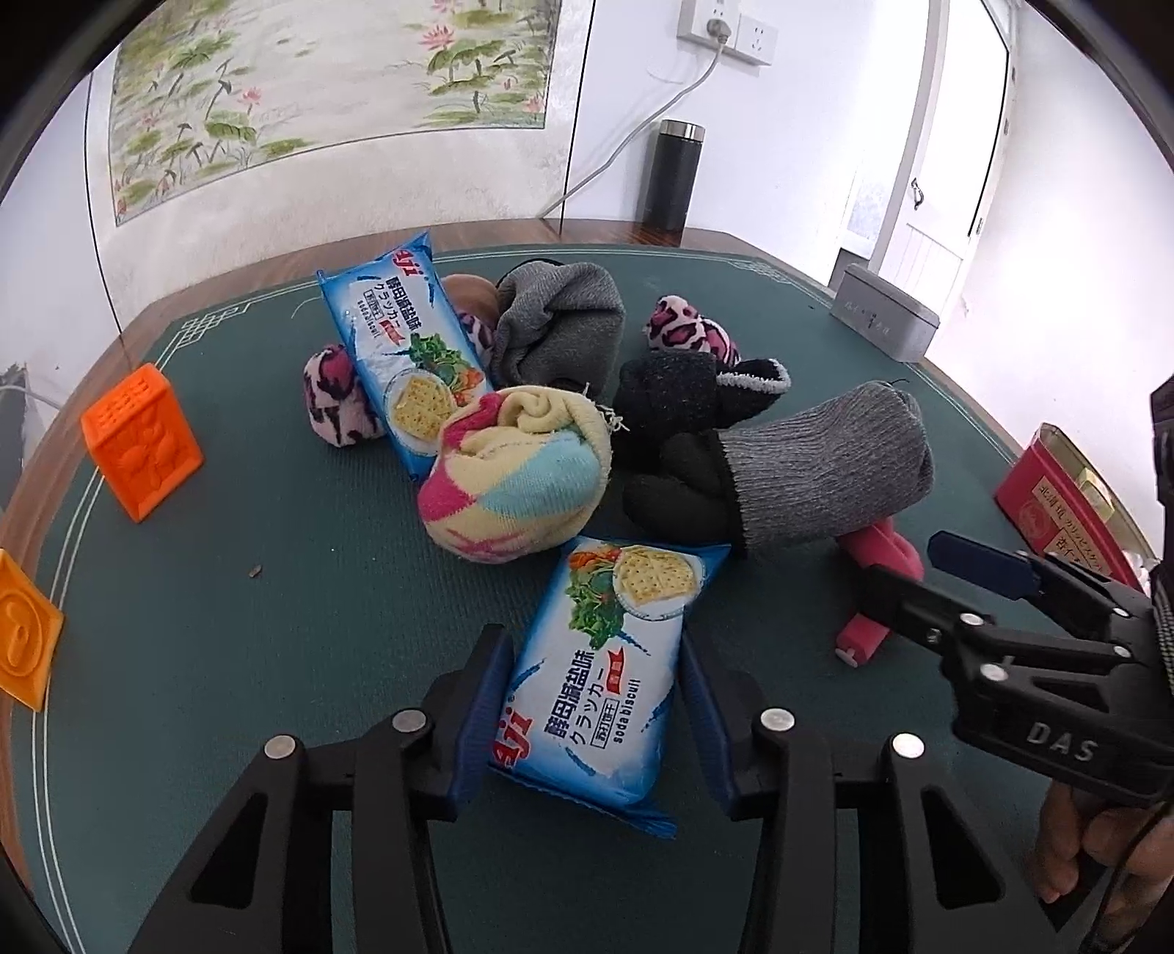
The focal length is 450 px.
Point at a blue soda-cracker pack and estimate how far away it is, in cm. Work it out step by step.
Position in the image: (594, 674)
Endpoints: (518, 660), (672, 688)
Apparent span = √((672 − 518)² + (688 − 660)²) = 157 px
Physical span ≈ 4.0 cm
Distance = focal length × physical span / apparent span = 450 × 4.0 / 157 = 11.5 cm
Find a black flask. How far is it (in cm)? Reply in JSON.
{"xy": [672, 175], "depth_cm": 54.0}
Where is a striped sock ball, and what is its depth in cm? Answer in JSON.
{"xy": [513, 478], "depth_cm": 12.7}
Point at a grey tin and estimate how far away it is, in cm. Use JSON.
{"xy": [885, 312], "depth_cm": 37.1}
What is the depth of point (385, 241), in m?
0.449
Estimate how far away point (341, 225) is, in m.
0.456
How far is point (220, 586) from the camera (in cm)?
13.1
